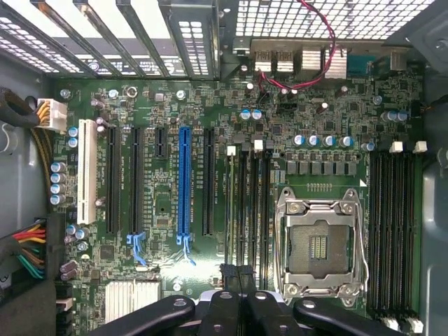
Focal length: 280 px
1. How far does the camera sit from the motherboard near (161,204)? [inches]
Somewhere near 9.4 in.
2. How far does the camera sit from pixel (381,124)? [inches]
Somewhere near 9.5 in.
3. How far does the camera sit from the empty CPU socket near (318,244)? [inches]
Somewhere near 9.3 in.
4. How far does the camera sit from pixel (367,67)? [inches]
Somewhere near 9.3 in.
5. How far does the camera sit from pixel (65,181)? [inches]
Somewhere near 9.3 in.
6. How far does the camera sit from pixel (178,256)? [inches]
Somewhere near 9.4 in.
